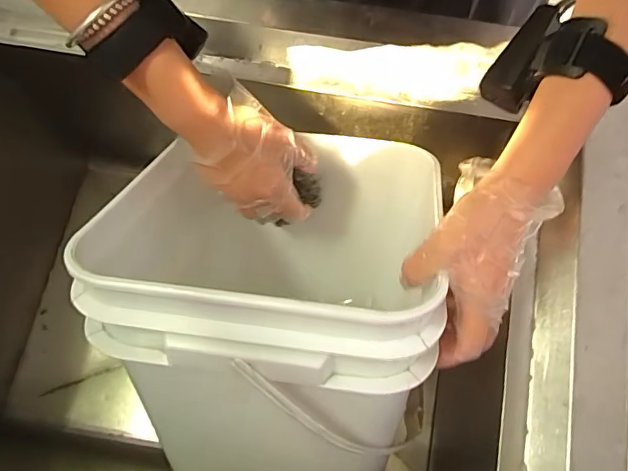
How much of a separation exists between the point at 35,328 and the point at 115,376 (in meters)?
0.120

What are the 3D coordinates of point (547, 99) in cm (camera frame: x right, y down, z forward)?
(14.4, -8.3, 27.9)

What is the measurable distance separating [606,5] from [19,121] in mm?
583

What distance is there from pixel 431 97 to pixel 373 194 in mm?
111

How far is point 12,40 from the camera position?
468 millimetres

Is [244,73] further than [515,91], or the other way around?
[244,73]

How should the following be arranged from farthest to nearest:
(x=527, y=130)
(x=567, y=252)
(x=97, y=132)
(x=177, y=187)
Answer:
(x=97, y=132)
(x=177, y=187)
(x=567, y=252)
(x=527, y=130)

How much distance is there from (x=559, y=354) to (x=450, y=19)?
0.989 ft

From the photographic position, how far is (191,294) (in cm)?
30.1

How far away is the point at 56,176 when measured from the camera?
0.638m

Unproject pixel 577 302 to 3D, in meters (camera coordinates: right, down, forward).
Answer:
(0.203, 0.052, 0.342)

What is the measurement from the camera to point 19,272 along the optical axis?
607mm

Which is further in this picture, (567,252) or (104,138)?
(104,138)

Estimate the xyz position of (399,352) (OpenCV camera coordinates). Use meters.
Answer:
(0.052, 0.070, 0.276)

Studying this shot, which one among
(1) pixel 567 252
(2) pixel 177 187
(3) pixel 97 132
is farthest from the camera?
(3) pixel 97 132

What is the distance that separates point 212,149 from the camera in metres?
0.361

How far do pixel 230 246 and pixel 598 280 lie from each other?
37.0cm

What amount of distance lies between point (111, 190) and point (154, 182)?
0.357 meters

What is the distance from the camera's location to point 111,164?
0.713 m

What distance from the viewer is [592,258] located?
349mm

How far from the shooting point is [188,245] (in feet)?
1.582

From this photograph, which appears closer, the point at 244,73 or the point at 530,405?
the point at 530,405

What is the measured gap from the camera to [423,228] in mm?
461
